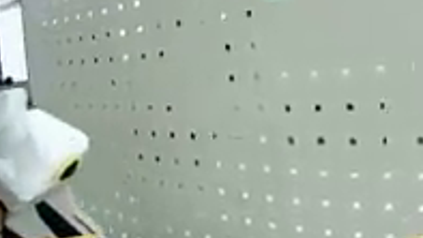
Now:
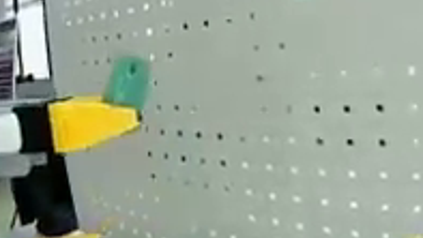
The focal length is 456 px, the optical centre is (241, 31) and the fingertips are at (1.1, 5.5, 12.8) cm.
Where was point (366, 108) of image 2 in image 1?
[336, 107]
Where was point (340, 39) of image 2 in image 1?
[312, 39]
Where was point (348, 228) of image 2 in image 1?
[321, 227]
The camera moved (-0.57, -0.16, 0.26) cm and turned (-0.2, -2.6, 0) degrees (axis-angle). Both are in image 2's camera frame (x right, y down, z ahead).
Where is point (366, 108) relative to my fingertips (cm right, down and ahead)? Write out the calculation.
Same point in image 1: (336, 107)
Lens distortion: small
With the camera's turn undone = (336, 107) rotated by (0.2, 2.6, 0) degrees = (358, 106)
Disparity in x = 358 - 366 = -8 px, too small to triangulate
Depth by eye ~ 32.2 cm
Right of the camera ~ 9.1 cm
Down from the camera ~ 5.6 cm
Offset = (right, down, depth) - fingertips = (9.1, 5.6, 32.2) - (1.1, 5.5, 12.8) = (8.0, 0.1, 19.4) cm
Would the fingertips close on that exact spot? no
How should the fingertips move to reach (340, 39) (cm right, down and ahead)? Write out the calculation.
Same point in image 1: (312, 39)
Lens distortion: small
With the camera's turn undone = (312, 39) rotated by (0.2, 2.6, 0) degrees = (333, 37)
Disparity in x = 333 - 340 = -7 px, too small to triangulate
Depth by eye ~ 33.2 cm
Right of the camera = (x - centre x) * depth / focal length = (340 - 241) * 33.2 / 456 = 7.2 cm
Down from the camera = (y - centre y) * depth / focal length = (39 - 31) * 33.2 / 456 = 0.6 cm
Offset = (right, down, depth) - fingertips = (7.2, 0.6, 33.2) - (1.1, 5.5, 12.8) = (6.1, -4.9, 20.4) cm
Would the fingertips close on that exact spot? no
